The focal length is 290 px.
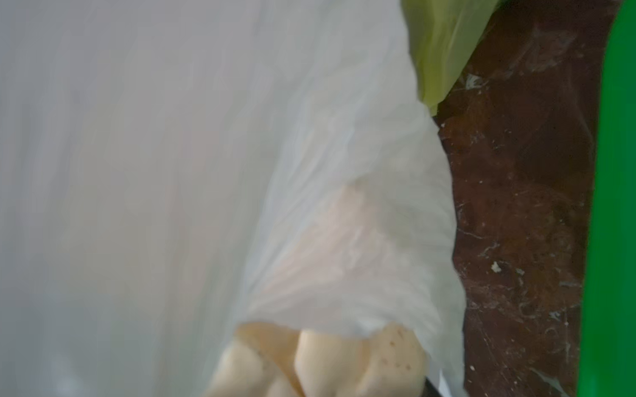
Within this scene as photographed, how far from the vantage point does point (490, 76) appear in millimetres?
210

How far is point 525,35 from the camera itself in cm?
20.2

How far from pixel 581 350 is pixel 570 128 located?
0.449ft

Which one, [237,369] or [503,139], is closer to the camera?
[237,369]

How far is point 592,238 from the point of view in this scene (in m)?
0.100

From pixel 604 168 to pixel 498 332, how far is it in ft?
0.419

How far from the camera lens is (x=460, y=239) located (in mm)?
207

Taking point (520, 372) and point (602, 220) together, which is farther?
point (520, 372)

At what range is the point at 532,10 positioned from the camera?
0.662ft

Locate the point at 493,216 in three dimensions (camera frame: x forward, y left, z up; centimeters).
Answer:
(19.8, -11.7, -1.2)

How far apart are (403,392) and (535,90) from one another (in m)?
0.208

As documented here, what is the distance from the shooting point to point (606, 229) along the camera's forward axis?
96 mm

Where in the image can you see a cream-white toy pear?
(316, 394)

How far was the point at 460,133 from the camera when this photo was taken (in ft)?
0.709

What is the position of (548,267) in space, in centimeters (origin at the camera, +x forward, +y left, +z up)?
(17.8, -13.9, -3.9)

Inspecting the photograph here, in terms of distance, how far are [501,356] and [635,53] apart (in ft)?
0.536

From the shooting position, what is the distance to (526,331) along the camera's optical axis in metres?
0.180

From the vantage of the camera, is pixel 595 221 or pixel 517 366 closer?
pixel 595 221
